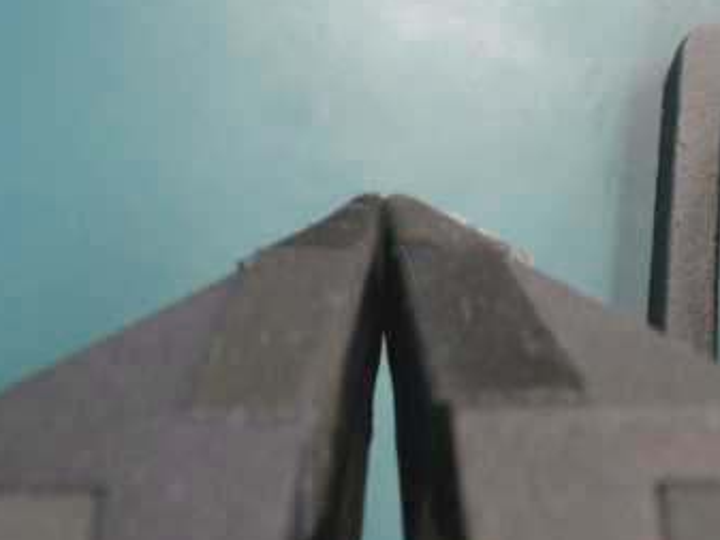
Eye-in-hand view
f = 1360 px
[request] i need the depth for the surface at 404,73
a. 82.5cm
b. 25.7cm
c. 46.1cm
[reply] b.
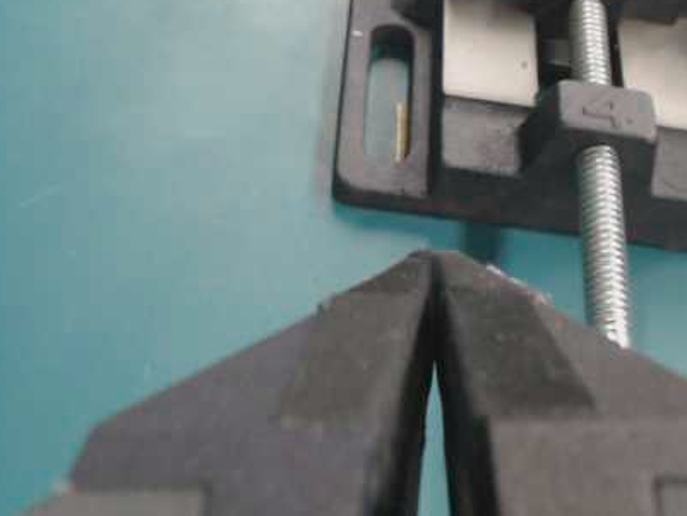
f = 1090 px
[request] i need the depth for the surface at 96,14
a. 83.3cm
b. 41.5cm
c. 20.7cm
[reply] b.
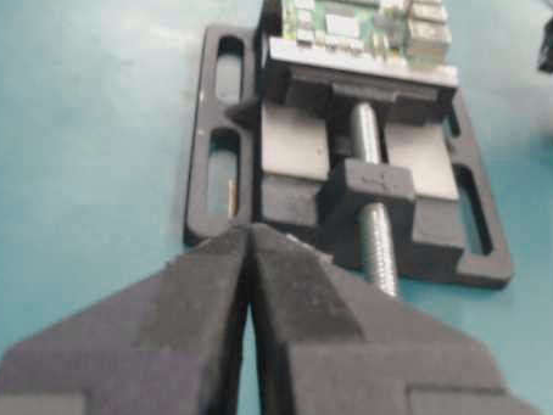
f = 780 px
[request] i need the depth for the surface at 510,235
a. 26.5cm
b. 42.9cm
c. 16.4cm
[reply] b.
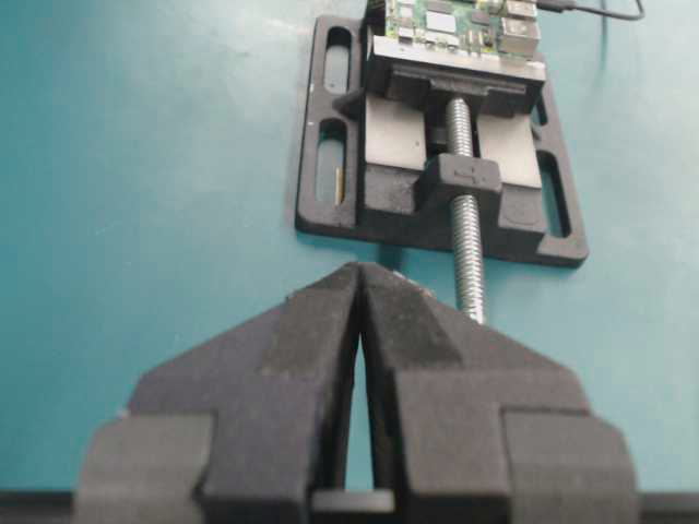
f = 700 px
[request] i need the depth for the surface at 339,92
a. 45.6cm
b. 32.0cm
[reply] a.
